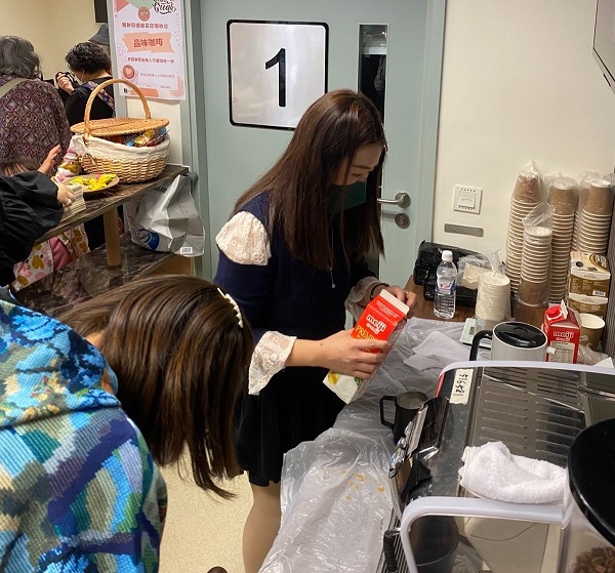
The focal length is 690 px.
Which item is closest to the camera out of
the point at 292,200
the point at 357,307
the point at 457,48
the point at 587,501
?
the point at 587,501

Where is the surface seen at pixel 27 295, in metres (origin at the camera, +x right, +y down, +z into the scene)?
(-1.07, 0.04, 2.64)

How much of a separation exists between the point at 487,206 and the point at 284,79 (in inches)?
36.1

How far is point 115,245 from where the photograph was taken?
112 inches

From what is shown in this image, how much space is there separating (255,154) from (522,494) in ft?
7.18

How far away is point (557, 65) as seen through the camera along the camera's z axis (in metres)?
2.05

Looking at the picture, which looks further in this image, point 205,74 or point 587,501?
point 205,74

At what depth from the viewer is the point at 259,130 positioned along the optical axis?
2.74 m

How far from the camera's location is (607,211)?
1.94m

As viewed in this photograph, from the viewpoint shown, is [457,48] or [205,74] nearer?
[457,48]

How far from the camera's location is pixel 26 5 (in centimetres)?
500

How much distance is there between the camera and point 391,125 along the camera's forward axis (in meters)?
2.47

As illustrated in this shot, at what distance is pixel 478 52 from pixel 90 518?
1.87 meters

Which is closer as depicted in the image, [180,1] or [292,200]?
[292,200]

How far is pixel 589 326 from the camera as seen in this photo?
167 cm

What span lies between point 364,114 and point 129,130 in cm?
142

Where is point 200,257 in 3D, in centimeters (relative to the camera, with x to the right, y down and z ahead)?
(-47, -13, 305)

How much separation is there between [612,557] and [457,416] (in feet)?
1.25

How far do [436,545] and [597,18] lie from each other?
1120 millimetres

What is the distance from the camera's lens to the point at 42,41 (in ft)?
17.0

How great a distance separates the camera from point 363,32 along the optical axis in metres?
2.45

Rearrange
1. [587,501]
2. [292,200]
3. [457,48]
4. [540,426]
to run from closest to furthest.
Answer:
[587,501], [540,426], [292,200], [457,48]

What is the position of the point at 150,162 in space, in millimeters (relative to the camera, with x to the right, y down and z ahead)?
(-609, -480, 2686)
